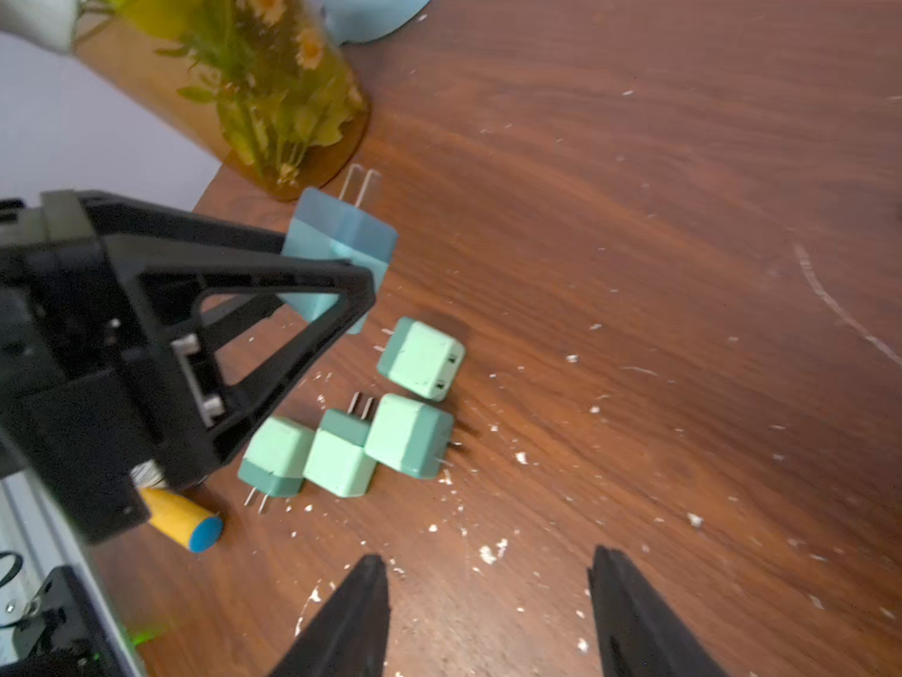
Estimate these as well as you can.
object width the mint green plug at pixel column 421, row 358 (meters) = 0.052
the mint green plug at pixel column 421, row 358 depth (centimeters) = 27.4
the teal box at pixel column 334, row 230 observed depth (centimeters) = 16.1
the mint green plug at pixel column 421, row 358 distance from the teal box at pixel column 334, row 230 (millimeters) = 125
